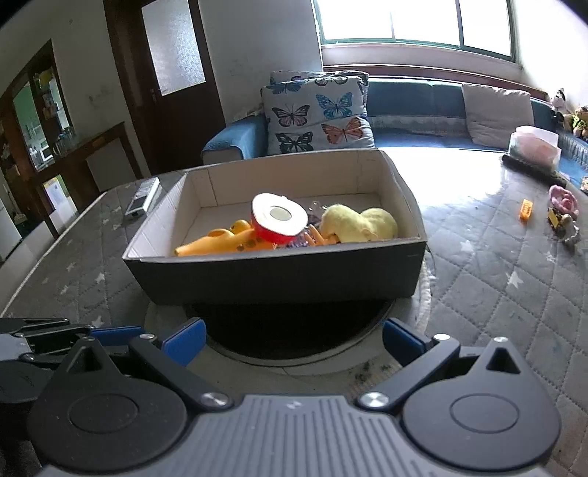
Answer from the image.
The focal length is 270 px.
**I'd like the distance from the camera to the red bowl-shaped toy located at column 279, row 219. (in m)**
Somewhere near 0.236 m.

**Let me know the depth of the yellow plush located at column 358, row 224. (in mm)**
236 mm.

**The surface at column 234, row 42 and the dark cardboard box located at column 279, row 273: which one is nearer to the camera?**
The dark cardboard box located at column 279, row 273 is closer to the camera.

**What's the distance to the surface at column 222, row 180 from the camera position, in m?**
It's roughly 0.371 m from the lens.

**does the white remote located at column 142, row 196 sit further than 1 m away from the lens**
no

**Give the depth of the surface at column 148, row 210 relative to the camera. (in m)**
0.467 m or so.

